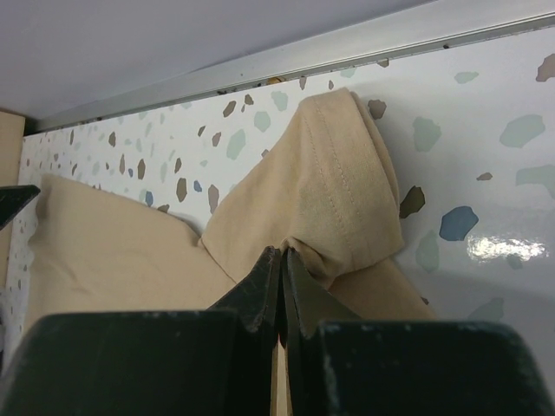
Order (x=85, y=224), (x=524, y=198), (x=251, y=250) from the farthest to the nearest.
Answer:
1. (x=85, y=224)
2. (x=251, y=250)
3. (x=524, y=198)

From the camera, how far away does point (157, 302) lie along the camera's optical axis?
10.84 inches

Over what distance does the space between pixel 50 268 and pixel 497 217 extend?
20.26 inches

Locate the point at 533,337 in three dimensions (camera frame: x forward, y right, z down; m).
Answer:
(0.117, 0.087, 0.043)

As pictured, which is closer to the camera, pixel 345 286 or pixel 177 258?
pixel 345 286

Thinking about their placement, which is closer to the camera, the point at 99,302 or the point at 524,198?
the point at 524,198

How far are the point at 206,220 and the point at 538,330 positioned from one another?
0.19 m

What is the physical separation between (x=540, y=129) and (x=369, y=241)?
7.3 centimetres

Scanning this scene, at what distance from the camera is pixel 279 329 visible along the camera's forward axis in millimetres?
92

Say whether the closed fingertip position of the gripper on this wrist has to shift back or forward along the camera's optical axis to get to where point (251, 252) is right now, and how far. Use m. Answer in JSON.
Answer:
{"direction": "forward", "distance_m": 0.049}

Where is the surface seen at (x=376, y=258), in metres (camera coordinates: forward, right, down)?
(0.146, 0.040, 0.019)

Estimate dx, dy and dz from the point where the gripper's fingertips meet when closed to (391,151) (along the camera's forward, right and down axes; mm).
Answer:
(6, 50, -46)

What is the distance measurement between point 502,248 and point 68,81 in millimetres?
444

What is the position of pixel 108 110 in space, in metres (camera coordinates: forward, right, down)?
(0.410, -0.213, -0.125)

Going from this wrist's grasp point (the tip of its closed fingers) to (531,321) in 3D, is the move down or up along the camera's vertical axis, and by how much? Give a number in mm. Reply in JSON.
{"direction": "down", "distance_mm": 20}

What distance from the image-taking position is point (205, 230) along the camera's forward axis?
0.22m

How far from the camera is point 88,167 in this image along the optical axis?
39.2 centimetres

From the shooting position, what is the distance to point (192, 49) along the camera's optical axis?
0.26 metres

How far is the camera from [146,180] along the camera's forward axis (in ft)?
0.98

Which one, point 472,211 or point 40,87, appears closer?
point 472,211

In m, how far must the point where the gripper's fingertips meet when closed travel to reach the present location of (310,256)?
0.01

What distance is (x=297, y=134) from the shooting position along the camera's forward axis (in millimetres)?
158

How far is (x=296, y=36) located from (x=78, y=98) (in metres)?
0.36

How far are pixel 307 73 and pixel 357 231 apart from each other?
130 mm

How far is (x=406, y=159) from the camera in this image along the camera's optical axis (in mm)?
151

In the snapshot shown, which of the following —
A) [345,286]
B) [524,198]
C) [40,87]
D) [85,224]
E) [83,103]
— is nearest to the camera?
[524,198]

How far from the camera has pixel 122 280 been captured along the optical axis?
0.32m
